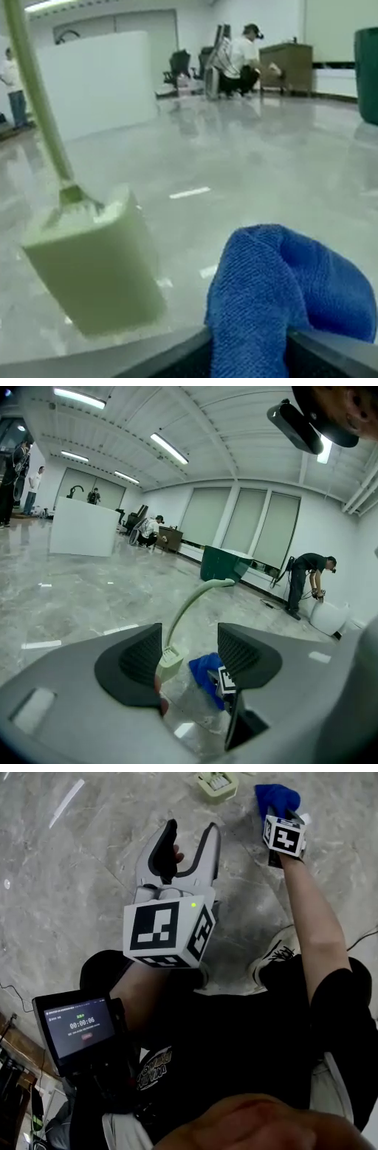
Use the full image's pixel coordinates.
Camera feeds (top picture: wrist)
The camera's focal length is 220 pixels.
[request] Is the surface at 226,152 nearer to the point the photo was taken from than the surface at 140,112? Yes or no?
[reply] yes
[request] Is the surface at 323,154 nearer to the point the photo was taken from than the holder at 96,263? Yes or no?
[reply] no
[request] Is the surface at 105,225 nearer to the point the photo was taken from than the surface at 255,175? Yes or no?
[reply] yes
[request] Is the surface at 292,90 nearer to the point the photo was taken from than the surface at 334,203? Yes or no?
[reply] no
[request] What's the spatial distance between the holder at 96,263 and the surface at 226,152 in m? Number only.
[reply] 0.513
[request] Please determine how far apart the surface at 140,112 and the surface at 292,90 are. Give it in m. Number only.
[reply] 2.487
